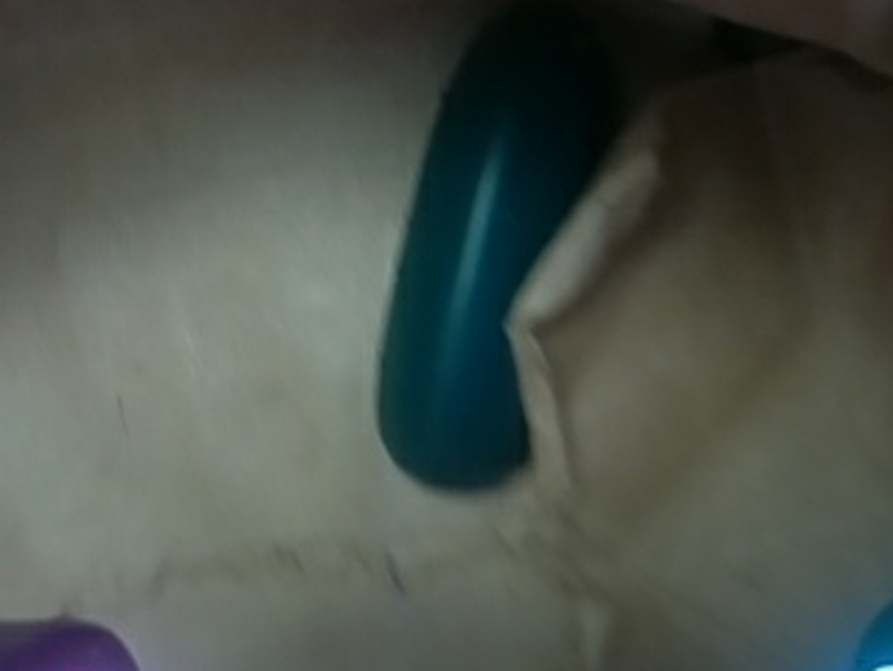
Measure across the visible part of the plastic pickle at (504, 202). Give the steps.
True size ~ 7.3 cm
Edges: (427, 481), (558, 8)
Apparent size = sqrt((558 - 427)**2 + (481 - 8)**2) = 491 px
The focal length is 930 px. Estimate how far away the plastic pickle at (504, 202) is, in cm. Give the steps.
Distance from the camera = focal length * true size / apparent size = 930 * 7.3 / 491 = 13.8 cm
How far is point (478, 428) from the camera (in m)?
0.14
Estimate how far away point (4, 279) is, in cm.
14.1
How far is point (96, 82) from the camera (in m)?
0.14
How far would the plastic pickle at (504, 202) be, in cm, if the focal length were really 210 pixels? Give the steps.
Distance from the camera = focal length * true size / apparent size = 210 * 7.3 / 491 = 3.1 cm
